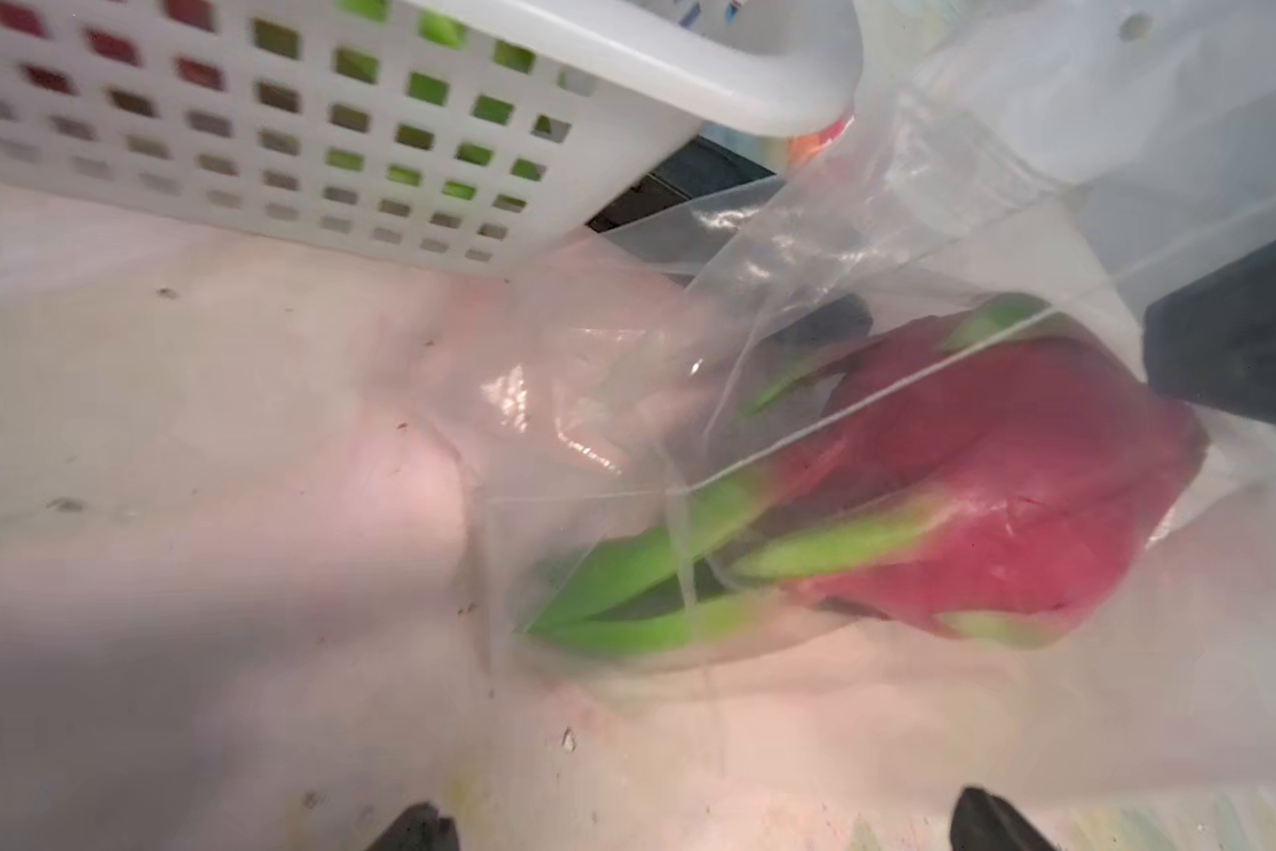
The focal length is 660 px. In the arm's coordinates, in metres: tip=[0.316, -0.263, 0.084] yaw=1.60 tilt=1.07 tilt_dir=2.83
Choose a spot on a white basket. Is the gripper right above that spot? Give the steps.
White basket: at (41, 32)
Going straight down, the gripper lands at: (543, 813)
Offset right in the image ≈ -0.110 m
Offset up in the image ≈ 0.095 m
Image right, in the arm's axes = (cos(yaw), sin(yaw)) = (cos(1.60), sin(1.60)) = (-0.029, 1.000)
Image up, in the arm's axes = (-sin(yaw), cos(yaw)) = (-1.000, -0.029)
Move = offset right × image right + offset up × image up = -0.110 × (-0.029, 1.000) + 0.095 × (-1.000, -0.029) = (-0.092, -0.113) m
Goal = tip + move = (0.316, -0.263) + (-0.092, -0.113) = (0.224, -0.376) m
Length of the move = √((-0.092)² + (-0.113)²) = 0.146 m
Lined up (within 0.02 m)? 0.146 ≥ 0.02, so no
